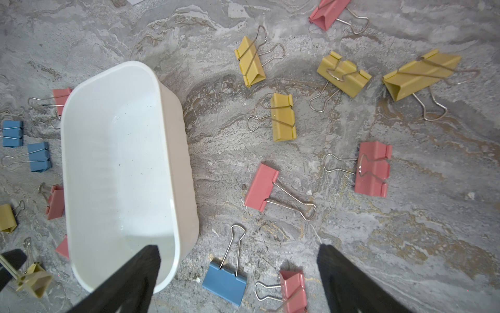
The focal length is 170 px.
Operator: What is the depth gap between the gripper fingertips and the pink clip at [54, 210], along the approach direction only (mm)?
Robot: Approx. 168 mm.
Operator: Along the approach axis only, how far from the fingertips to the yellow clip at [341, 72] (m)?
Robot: 0.140 m from the fingertips.
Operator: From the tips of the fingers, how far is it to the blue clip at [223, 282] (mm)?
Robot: My estimate: 156 mm.
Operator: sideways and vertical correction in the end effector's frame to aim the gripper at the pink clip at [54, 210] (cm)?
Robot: It's 32.8 cm left and 13.2 cm down.
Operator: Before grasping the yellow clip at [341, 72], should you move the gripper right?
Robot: yes
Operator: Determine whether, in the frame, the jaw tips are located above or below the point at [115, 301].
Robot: The jaw tips appear above the point at [115, 301] in the frame.
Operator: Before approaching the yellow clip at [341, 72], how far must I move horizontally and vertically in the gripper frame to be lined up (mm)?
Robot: Shift 106 mm right and 78 mm up.
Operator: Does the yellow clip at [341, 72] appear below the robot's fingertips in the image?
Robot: No.
